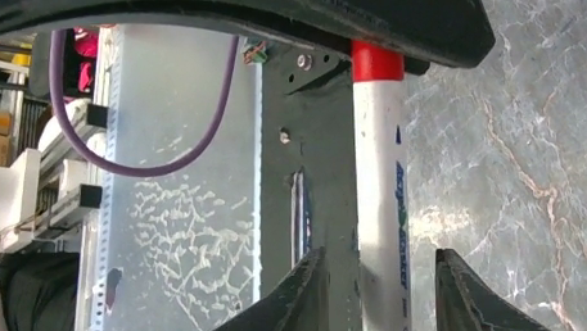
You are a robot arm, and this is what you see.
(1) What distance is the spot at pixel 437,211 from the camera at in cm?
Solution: 27.6 cm
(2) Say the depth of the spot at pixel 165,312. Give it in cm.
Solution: 53.2 cm
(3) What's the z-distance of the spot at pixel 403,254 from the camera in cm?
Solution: 13.6 cm
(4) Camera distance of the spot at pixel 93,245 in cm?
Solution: 74.6 cm
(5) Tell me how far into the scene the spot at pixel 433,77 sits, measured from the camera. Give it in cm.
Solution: 29.4 cm
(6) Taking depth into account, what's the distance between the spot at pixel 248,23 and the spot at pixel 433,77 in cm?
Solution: 18.9 cm
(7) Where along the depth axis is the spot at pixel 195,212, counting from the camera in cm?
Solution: 50.9 cm
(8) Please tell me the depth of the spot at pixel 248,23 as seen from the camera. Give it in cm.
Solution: 12.6 cm
